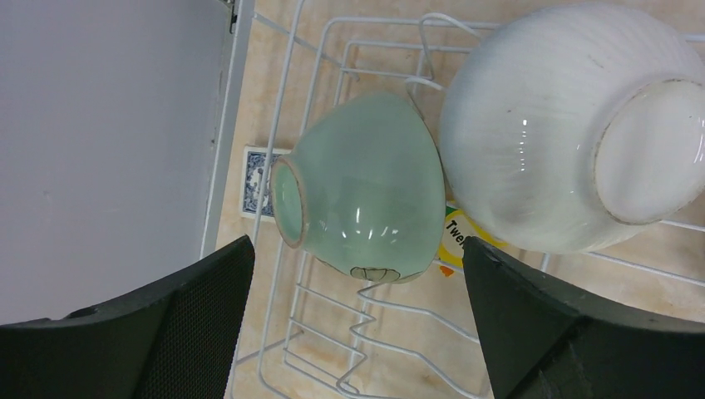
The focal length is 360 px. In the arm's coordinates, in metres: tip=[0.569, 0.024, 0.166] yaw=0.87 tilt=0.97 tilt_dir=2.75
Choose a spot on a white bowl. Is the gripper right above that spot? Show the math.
White bowl: at (571, 143)
Going straight down, the gripper lands at: (387, 239)
Error right in the picture ≈ 0.079 m
Error up in the picture ≈ 0.039 m
Picture right, in the arm's axes = (cos(yaw), sin(yaw)) = (cos(0.87), sin(0.87)) = (0.645, 0.764)
Picture up, in the arm's axes = (-sin(yaw), cos(yaw)) = (-0.764, 0.645)
Move = error right * picture right + error up * picture up = 0.079 * (0.645, 0.764) + 0.039 * (-0.764, 0.645) = (0.021, 0.086) m
Goal = tip + move = (0.569, 0.024) + (0.021, 0.086) = (0.590, 0.110) m
Distance to move = sqrt(0.021^2 + 0.086^2) = 0.089 m
Lined up (within 0.02 m)? 0.089 >= 0.02, so no
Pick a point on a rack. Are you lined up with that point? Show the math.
Rack: at (336, 381)
Going straight down, the gripper lands at: (387, 239)
Error right in the picture ≈ -0.088 m
Error up in the picture ≈ -0.138 m
Picture right, in the arm's axes = (cos(yaw), sin(yaw)) = (cos(0.87), sin(0.87)) = (0.645, 0.764)
Picture up, in the arm's axes = (-sin(yaw), cos(yaw)) = (-0.764, 0.645)
Move = error right * picture right + error up * picture up = -0.088 * (0.645, 0.764) + (-0.138) * (-0.764, 0.645) = (0.049, -0.156) m
Goal = tip + move = (0.569, 0.024) + (0.049, -0.156) = (0.618, -0.132) m
Distance to move = sqrt(0.049^2 + (-0.156)^2) = 0.164 m
Lined up (within 0.02 m)? 0.164 >= 0.02, so no
